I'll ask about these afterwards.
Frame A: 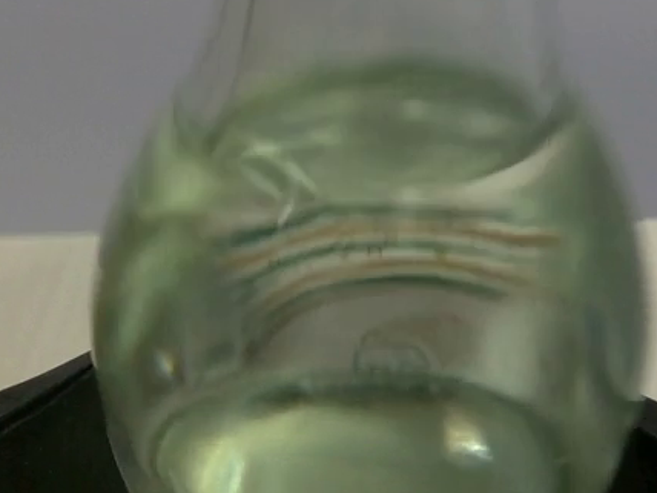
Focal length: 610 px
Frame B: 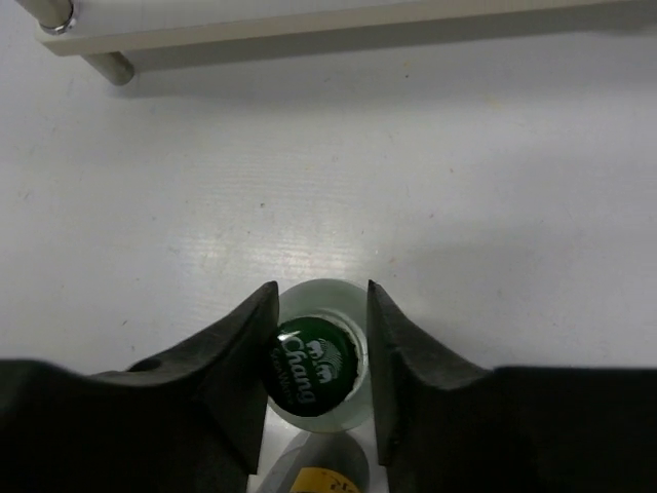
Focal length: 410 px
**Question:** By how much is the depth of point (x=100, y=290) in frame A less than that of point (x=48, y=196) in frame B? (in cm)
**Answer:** 11.7 cm

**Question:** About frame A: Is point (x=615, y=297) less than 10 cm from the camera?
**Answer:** nope

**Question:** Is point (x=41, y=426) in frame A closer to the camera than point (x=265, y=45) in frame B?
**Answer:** yep

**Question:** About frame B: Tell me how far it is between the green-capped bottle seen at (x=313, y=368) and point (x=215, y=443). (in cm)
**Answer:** 4.3 cm

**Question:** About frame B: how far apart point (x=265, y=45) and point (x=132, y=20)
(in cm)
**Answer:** 9.8 cm

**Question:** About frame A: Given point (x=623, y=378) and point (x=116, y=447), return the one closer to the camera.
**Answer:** point (x=116, y=447)

